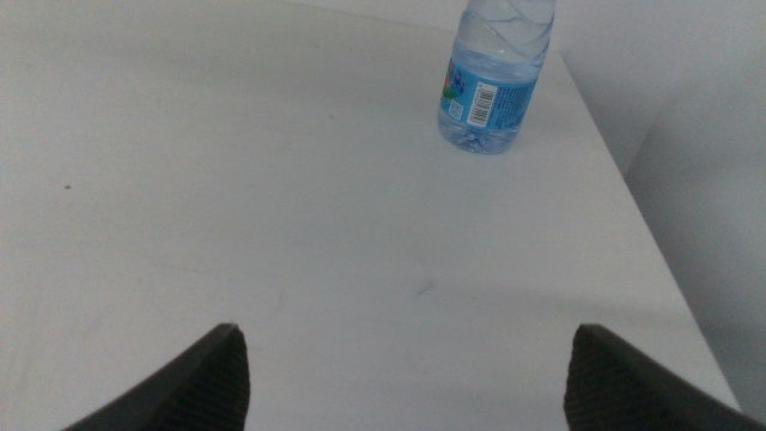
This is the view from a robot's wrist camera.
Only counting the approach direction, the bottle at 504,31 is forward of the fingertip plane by 11.7 inches.
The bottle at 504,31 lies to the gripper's right.
